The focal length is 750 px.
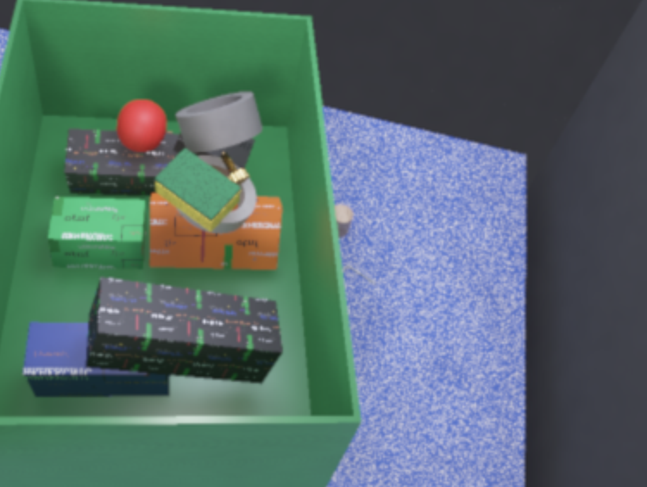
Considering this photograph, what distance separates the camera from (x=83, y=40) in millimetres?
1043

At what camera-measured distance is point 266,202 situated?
1.011 m

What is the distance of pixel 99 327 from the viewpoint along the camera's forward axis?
751 millimetres

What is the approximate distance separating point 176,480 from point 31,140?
553 millimetres

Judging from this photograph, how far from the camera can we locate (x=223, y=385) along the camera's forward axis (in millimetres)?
944

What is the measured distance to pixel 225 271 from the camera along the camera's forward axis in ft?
3.420

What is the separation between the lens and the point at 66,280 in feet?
3.251

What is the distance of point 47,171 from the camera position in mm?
1090

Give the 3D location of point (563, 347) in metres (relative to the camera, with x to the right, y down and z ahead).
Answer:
(0.319, 0.139, 1.028)

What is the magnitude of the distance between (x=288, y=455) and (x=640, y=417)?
358mm

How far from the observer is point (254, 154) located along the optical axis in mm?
1179

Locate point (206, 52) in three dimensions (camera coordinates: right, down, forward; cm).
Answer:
(-17.2, -27.9, 108.3)

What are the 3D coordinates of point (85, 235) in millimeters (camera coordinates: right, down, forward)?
(-310, -10, 960)

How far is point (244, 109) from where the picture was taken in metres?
0.945
